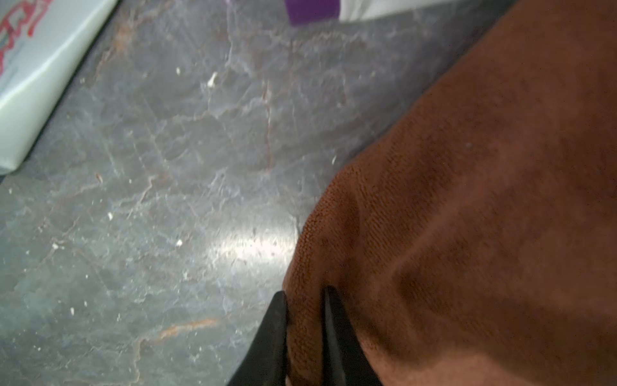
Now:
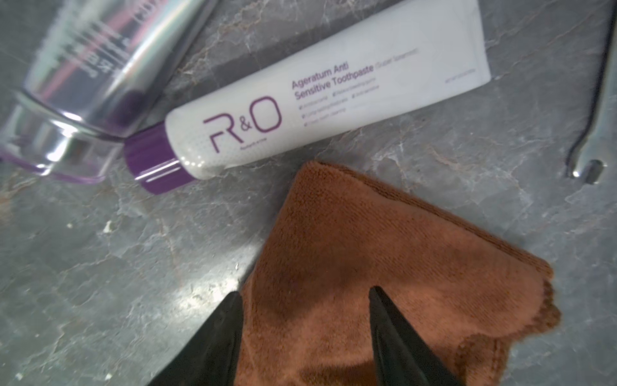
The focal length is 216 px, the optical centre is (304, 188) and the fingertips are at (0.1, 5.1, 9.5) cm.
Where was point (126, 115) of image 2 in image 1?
out of view
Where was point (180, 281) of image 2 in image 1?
[268, 161]
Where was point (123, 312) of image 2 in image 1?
[206, 180]
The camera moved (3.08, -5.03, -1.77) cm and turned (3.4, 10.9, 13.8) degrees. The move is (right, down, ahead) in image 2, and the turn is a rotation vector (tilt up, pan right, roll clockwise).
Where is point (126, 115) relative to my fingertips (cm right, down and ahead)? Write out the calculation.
Same point in image 1: out of view, so can't triangulate
Depth ≈ 9.4 cm
Right of the camera ≈ -7.7 cm
Down from the camera ≈ -3.0 cm
From the fingertips = (right, down, depth) - fingertips = (-7.7, -3.0, 9.4) - (0.1, 5.1, 9.5) = (-7.8, -8.1, -0.1) cm
Between the fingers? no
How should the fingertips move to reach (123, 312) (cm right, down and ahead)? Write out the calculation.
Same point in image 1: (206, 180)
Lens distortion: small, but non-square pixels can throw off triangulation
Depth ≈ 12.9 cm
Right of the camera ≈ -10.8 cm
Down from the camera ≈ 6.9 cm
From the fingertips = (right, down, depth) - fingertips = (-10.8, 6.9, 12.9) - (0.1, 5.1, 9.5) = (-10.9, 1.8, 3.4) cm
Between the fingers? no
